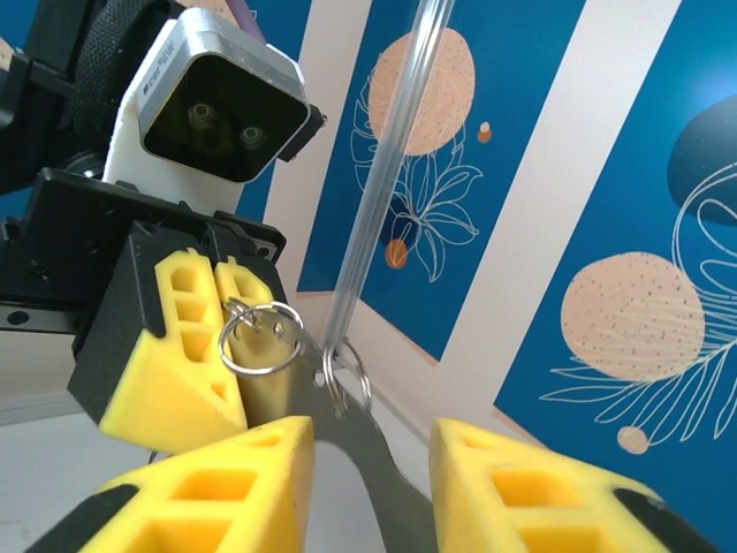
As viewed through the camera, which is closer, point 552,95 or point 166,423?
point 166,423

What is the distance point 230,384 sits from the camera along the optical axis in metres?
0.126

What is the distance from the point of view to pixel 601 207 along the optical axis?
61.5cm

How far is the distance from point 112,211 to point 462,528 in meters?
0.136

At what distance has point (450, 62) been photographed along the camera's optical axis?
0.804 m

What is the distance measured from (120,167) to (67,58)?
75 millimetres

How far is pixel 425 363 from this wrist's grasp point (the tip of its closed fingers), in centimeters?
77.6

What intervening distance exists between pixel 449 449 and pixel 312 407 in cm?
4.6

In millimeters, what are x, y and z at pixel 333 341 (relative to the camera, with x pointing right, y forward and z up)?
(-75, 1034, -148)

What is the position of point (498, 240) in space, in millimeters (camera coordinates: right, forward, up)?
(214, 736, 59)

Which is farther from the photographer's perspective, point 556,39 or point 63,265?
point 556,39

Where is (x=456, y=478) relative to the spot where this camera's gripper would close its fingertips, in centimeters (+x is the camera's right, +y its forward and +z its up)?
(1.3, -2.1, 0.1)

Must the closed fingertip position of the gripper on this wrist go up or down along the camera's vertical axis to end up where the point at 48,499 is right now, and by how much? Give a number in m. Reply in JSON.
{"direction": "down", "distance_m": 0.219}

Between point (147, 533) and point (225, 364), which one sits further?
point (225, 364)

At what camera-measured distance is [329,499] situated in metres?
0.626

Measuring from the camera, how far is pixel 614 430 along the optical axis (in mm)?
600

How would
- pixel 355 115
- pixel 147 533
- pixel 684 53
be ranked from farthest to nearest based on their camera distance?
1. pixel 355 115
2. pixel 684 53
3. pixel 147 533

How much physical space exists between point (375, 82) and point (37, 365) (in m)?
0.723

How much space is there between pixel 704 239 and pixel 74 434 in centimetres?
83.4

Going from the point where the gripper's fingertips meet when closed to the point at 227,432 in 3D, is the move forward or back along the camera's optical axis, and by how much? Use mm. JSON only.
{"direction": "forward", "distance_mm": 25}

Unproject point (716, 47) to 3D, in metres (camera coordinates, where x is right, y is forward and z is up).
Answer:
(0.408, 0.522, 0.266)

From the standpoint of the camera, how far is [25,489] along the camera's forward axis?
512 millimetres

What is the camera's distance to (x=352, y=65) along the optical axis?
778 mm

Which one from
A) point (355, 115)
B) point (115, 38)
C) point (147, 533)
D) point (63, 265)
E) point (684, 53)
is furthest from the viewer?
point (355, 115)

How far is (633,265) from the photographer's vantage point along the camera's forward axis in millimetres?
585

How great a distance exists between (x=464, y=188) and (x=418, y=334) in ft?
0.932

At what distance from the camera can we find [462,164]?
786 mm
